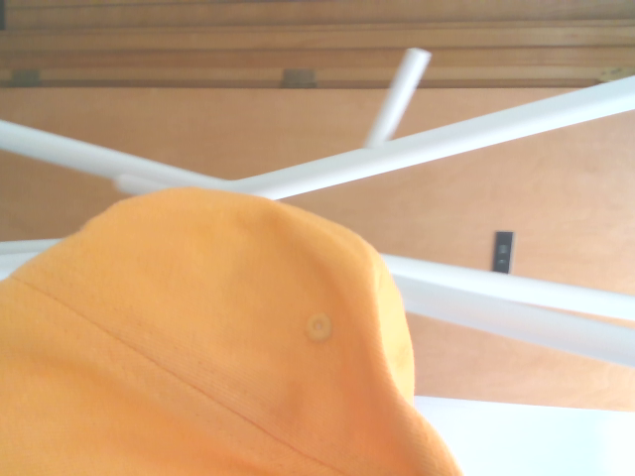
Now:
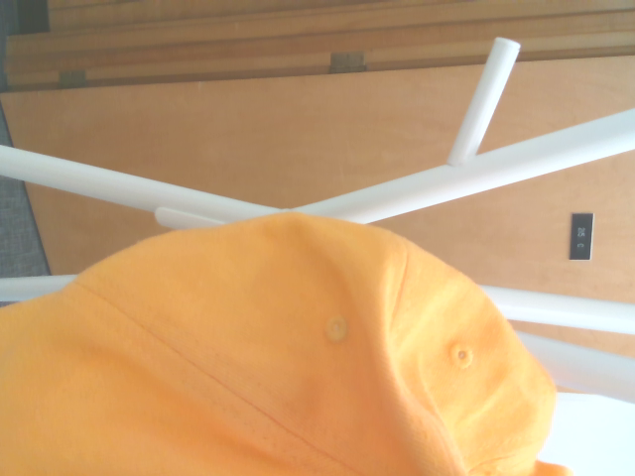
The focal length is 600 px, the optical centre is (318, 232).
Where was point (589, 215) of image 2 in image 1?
[511, 234]
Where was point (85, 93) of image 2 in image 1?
[38, 91]
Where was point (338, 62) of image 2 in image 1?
[290, 78]
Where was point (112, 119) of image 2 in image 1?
[63, 118]
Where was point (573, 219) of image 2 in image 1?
[497, 237]
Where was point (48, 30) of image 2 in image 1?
[4, 28]
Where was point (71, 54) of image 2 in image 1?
[26, 52]
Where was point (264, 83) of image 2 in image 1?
[217, 93]
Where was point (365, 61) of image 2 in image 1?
[315, 79]
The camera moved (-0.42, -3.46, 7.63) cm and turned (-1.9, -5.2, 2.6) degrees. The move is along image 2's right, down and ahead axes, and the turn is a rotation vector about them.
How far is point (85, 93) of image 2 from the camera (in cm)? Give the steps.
Match in image 1: (38, 91)
Lens distortion: small
With the camera's turn undone = (38, 91) rotated by (1.9, 5.2, -2.6) degrees = (94, 87)
Shift in x = 94 - 85 = 9 px, too small to triangulate
Depth ≈ 177.2 cm
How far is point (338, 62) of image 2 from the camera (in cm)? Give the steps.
Match in image 1: (290, 78)
Lens distortion: small
With the camera's turn undone = (290, 78) rotated by (1.9, 5.2, -2.6) degrees = (337, 57)
Shift in y = 57 - 62 = -5 px, too small to triangulate
Depth ≈ 161.2 cm
